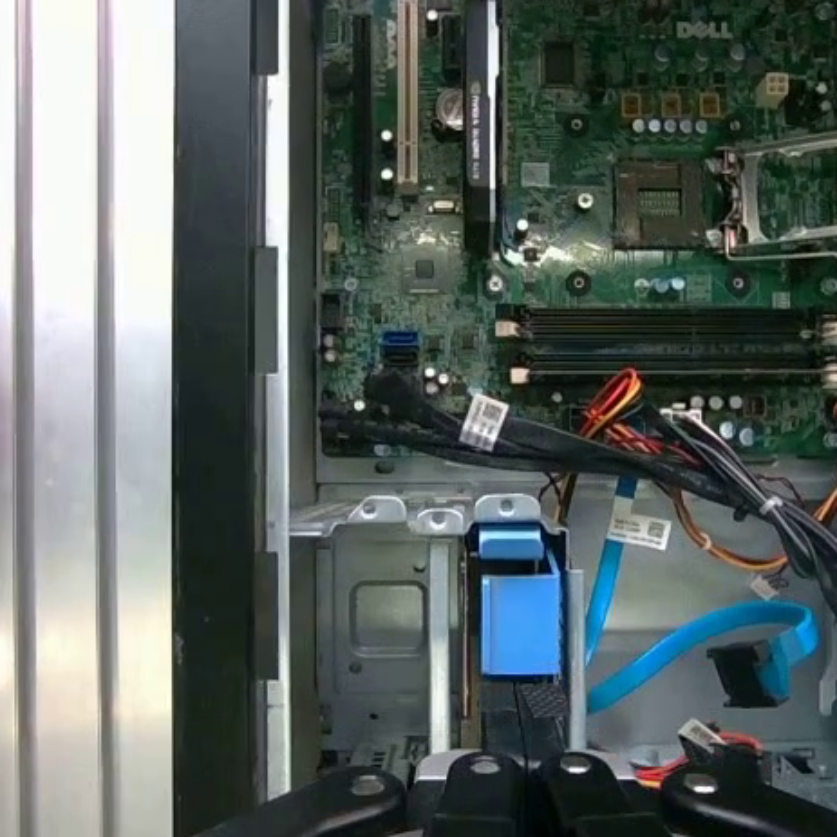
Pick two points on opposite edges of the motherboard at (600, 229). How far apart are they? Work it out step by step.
True size ≈ 22.3 cm
Endpoints: (322, 229), (816, 229)
Size in pixels = 816 - 322 = 494 px
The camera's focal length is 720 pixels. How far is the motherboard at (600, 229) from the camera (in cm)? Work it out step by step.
Depth = focal length × true size / size in pixels = 720 × 22.3 / 494 = 32.5 cm
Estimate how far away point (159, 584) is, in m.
0.347
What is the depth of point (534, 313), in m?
0.326
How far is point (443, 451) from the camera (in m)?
0.274
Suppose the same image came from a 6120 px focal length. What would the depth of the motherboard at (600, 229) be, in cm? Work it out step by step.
Depth = focal length × true size / size in pixels = 6120 × 22.3 / 494 = 276.3 cm
